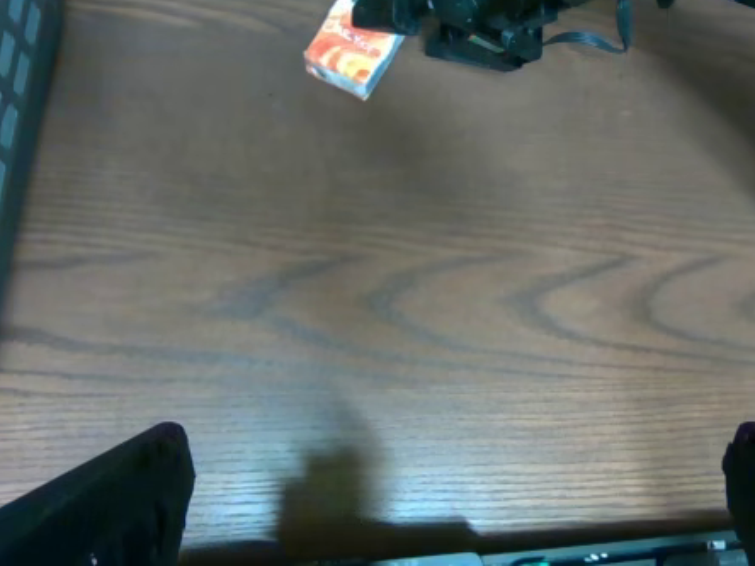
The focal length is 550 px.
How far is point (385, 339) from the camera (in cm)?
40.3
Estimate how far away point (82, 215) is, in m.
0.38
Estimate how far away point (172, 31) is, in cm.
42.0
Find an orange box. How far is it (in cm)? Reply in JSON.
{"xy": [349, 53], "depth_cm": 41.1}
